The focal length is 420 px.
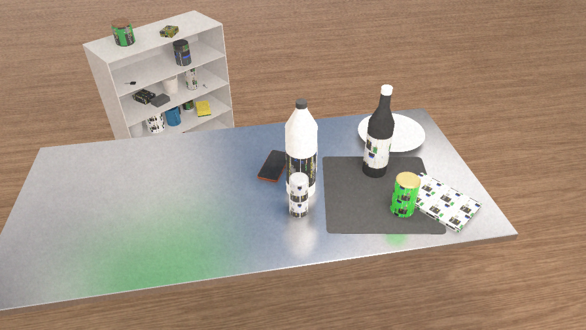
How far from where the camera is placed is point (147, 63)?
2.10m

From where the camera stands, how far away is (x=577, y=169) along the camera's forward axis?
97.02 inches

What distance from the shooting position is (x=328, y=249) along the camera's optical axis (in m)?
1.11

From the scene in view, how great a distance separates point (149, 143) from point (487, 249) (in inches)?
63.59

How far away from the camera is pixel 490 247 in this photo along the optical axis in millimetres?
2039

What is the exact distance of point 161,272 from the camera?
1062 mm

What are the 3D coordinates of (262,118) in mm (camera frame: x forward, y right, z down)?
(2887, -208, -316)

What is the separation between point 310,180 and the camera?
1220 mm

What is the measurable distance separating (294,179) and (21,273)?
2.396ft

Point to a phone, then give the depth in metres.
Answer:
[273,166], 1.357 metres

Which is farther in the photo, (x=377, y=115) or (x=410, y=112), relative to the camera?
(x=410, y=112)

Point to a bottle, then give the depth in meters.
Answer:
(301,145), 1.125 meters

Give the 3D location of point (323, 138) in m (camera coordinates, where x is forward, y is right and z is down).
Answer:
(1.484, 0.107, -0.093)

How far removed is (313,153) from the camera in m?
1.17

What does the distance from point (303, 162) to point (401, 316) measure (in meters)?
0.98

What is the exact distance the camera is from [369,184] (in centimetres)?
130.0

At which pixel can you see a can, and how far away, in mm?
(405,194), 1131 mm

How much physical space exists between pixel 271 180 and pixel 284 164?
8.2 cm

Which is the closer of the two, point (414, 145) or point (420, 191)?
point (420, 191)

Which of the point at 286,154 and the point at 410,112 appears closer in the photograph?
the point at 286,154
